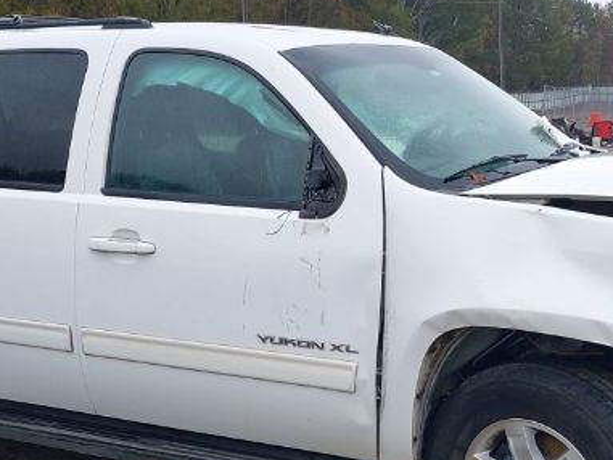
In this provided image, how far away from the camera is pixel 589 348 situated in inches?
146

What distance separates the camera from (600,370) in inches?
145

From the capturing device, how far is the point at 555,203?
3.71m

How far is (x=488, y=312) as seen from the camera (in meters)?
3.58

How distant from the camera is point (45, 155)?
4.63 meters

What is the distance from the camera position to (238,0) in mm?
52086

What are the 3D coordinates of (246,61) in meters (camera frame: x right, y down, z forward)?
(-0.22, -0.61, 4.27)

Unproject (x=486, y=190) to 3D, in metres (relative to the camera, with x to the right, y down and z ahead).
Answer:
(0.59, -0.13, 3.80)

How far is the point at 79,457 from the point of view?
18.0 ft

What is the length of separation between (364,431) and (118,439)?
1.09 metres

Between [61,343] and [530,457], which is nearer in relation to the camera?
[530,457]

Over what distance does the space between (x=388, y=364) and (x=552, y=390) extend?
1.84 feet

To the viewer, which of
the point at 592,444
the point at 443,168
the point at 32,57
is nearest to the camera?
the point at 592,444

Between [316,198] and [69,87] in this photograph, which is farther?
[69,87]

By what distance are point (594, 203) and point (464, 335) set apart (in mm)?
602

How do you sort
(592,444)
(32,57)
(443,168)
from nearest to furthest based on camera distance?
1. (592,444)
2. (443,168)
3. (32,57)

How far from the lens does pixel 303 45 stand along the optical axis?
4415 mm

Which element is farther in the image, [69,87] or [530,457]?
[69,87]

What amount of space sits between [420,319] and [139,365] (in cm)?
119

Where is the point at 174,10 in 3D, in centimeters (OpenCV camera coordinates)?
(-557, -926, 4972)

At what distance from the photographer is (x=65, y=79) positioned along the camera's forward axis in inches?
184

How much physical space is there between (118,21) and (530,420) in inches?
94.8

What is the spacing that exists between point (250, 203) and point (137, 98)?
0.71 meters
